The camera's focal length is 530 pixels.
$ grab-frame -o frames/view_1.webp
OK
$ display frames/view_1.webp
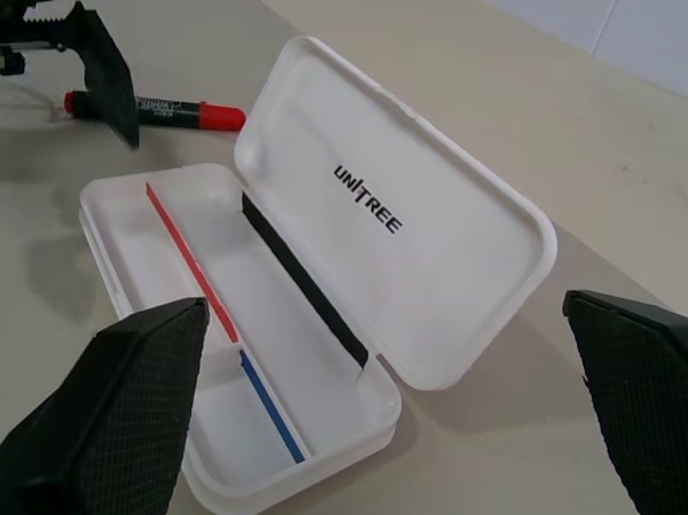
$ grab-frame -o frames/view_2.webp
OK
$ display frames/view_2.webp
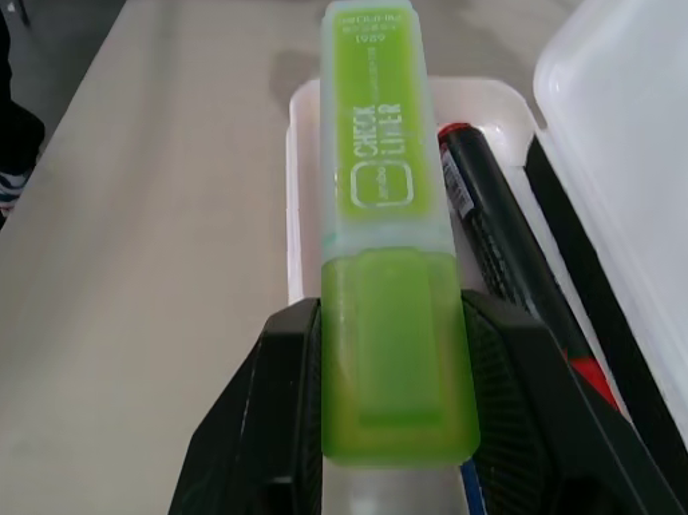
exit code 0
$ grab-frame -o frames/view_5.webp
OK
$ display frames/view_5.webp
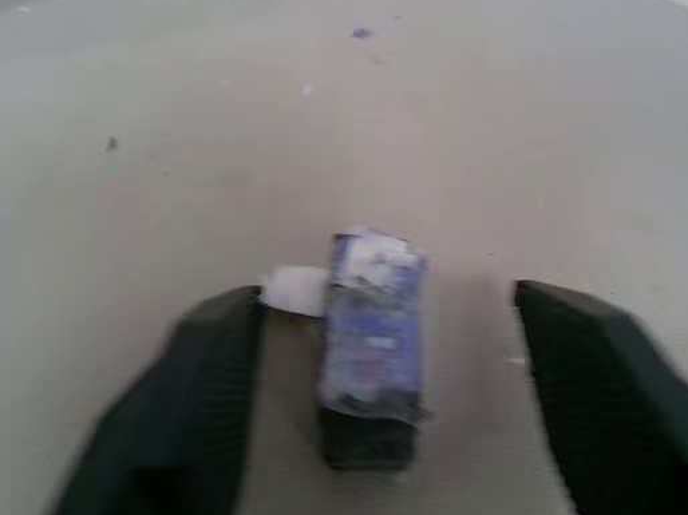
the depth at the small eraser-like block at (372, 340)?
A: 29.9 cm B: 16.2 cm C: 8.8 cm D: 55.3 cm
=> C
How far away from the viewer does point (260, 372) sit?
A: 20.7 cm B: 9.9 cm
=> B
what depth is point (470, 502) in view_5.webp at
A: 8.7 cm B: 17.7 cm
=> A
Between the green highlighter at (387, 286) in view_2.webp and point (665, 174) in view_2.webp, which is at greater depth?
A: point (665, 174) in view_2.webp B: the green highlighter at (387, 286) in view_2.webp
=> A
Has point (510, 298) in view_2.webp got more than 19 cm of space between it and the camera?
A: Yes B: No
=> B
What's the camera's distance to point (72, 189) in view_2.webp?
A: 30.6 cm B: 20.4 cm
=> B
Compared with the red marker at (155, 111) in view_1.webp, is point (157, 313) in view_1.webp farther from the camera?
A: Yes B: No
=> B
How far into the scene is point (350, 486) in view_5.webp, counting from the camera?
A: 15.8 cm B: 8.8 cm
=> B
